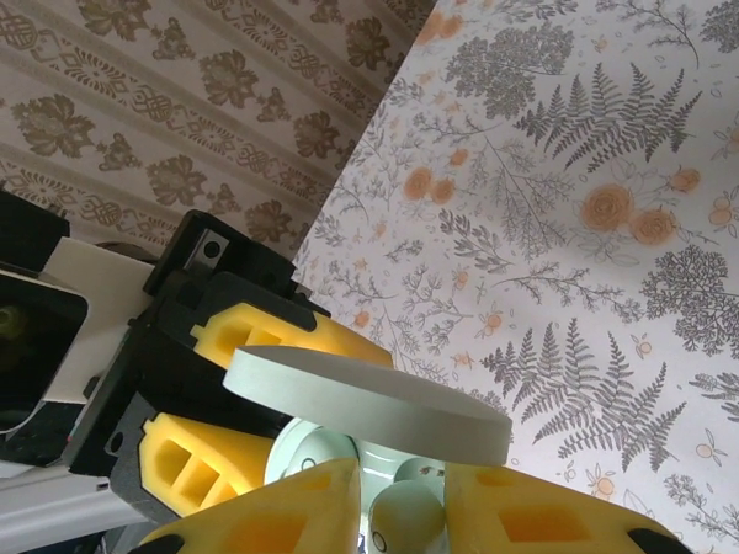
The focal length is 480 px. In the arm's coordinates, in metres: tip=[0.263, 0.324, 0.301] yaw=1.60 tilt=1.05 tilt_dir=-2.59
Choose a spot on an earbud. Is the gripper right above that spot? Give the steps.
Earbud: at (405, 541)
Where the gripper would land: (402, 478)
Error right in the image ≈ 0.003 m
Error up in the image ≈ -0.010 m
Image right, in the arm's axes = (cos(yaw), sin(yaw)) = (cos(1.60), sin(1.60)) = (-0.029, 1.000)
Image up, in the arm's axes = (-sin(yaw), cos(yaw)) = (-1.000, -0.029)
Move = error right × image right + error up × image up = 0.003 × (-0.029, 1.000) + (-0.010) × (-1.000, -0.029) = (0.010, 0.003) m
New position = tip + move = (0.263, 0.324) + (0.010, 0.003) = (0.273, 0.327) m
Length of the move = √(0.010² + 0.003²) = 0.010 m
Lined up (within 0.02 m)? 0.010 < 0.02, so yes
